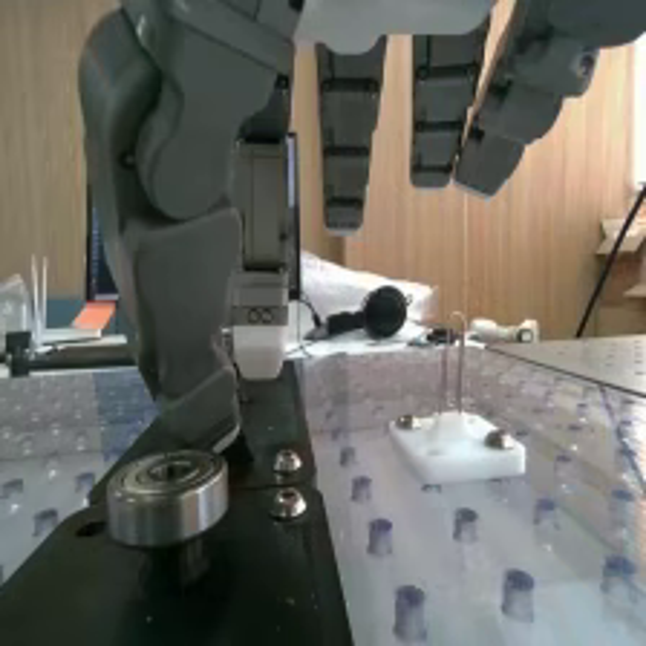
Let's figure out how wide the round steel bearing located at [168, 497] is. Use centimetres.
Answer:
2.3 centimetres
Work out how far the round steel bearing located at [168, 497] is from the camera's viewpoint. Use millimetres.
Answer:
75 millimetres
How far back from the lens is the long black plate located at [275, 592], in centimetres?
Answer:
7.5 centimetres
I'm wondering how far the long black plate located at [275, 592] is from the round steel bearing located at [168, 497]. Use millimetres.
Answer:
25 millimetres
